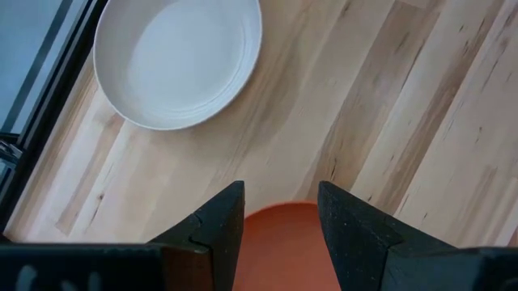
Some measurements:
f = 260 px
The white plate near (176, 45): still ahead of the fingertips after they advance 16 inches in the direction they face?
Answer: no
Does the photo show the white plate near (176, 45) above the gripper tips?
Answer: yes
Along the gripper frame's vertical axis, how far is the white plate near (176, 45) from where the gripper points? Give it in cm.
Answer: 6.4 up
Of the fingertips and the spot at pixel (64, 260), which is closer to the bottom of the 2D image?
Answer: the spot at pixel (64, 260)
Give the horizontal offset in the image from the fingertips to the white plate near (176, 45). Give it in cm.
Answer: 11.1 left
